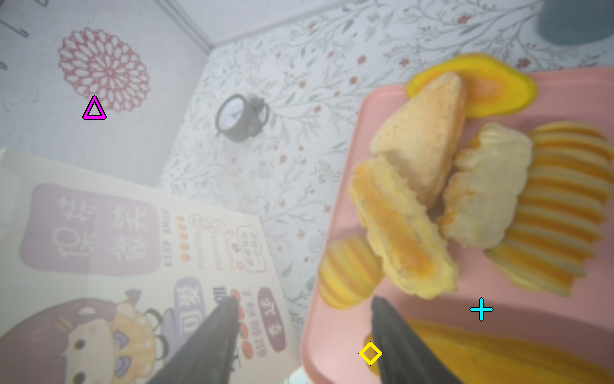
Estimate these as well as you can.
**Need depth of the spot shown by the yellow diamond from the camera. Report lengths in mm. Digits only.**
198

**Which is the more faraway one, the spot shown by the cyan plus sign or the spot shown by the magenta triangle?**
spot shown by the magenta triangle

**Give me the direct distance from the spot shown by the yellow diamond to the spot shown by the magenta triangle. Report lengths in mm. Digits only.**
722

